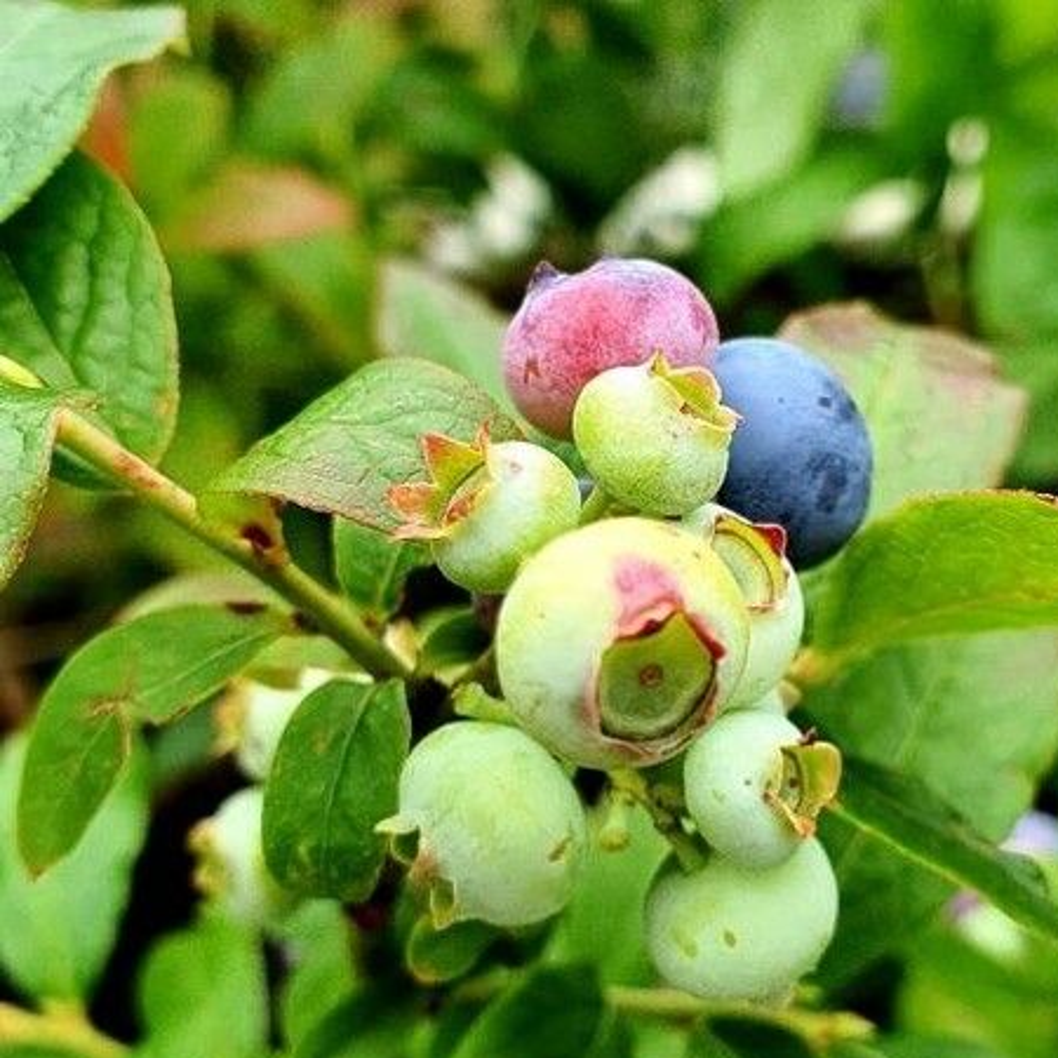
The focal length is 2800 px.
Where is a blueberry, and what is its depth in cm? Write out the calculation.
Pixel: (793, 447)
Opposite edges: (758, 339), (831, 553)
Span in pixels = √((831 - 758)² + (553 - 339)²) = 226 px
True span ≈ 1.5 cm
Depth = focal length · true span / span in pixels = 2800 · 1.5 / 226 = 18.6 cm
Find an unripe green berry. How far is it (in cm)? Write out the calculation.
Pixel: (621, 643)
Opposite edges: (523, 725), (718, 560)
Span in pixels = √((718 - 523)² + (725 - 560)²) = 255 px
True span ≈ 1.5 cm
Depth = focal length · true span / span in pixels = 2800 · 1.5 / 255 = 16.5 cm
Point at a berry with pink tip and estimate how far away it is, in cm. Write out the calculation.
Pixel: (600, 332)
Opposite edges: (504, 367), (699, 292)
Span in pixels = √((699 - 504)² + (367 - 292)²) = 209 px
True span ≈ 1.3 cm
Depth = focal length · true span / span in pixels = 2800 · 1.3 / 209 = 17.4 cm
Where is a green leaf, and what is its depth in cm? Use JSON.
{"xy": [1016, 588], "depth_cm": 19.1}
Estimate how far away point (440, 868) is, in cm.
17.6
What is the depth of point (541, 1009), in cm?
22.2
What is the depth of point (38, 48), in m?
0.198
